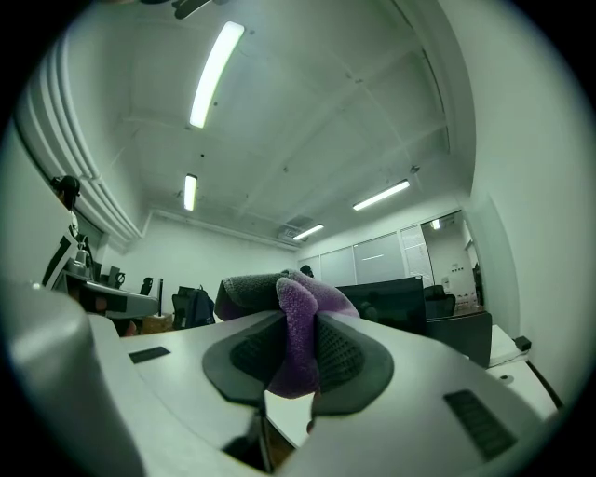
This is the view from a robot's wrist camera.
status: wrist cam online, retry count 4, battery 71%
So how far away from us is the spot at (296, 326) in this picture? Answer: 0.09 meters.
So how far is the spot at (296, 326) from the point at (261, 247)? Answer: 5.14 meters.
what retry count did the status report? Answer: 4
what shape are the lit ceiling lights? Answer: long narrow strips
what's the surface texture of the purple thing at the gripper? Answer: It looks soft and fuzzy, like towel or fleece.
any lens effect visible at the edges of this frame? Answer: fisheye distortion with dark, vignetted corners
